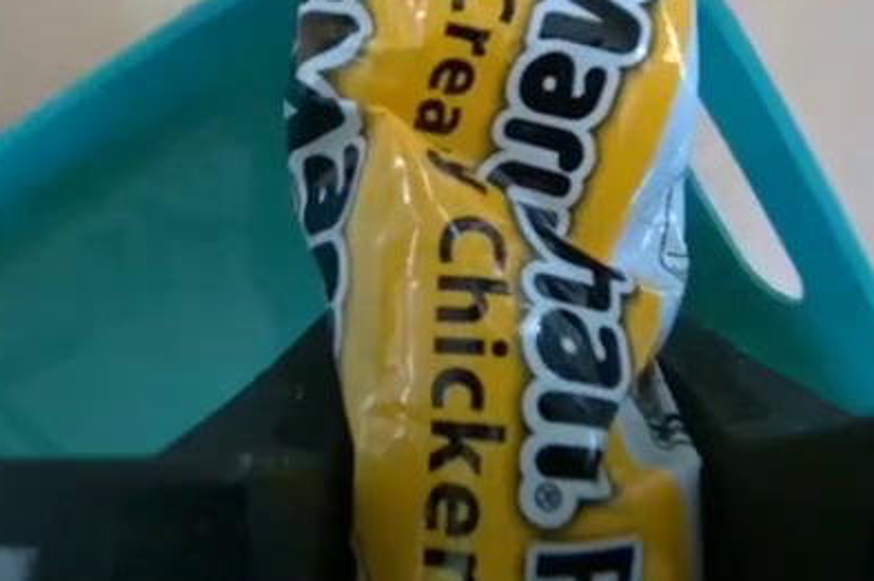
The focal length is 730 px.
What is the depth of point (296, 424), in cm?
6.2
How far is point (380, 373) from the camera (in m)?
0.07
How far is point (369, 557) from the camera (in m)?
0.06
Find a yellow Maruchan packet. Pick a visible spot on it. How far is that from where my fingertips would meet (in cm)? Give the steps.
Where the fingertips would meet: pixel (463, 319), depth ≈ 10.9 cm
Yellow Maruchan packet: pixel (491, 103), depth ≈ 7.2 cm
Ahead = object depth - fingertip depth = 7.2 - 10.9 = -3.7 cm
Right of the fingertips ≈ -0.1 cm
Down from the fingertips ≈ -2.8 cm
Distance = √(ahead² + right² + down²) = √((-3.7)² + (-0.1)² + (-2.8)²) = 4.6 cm
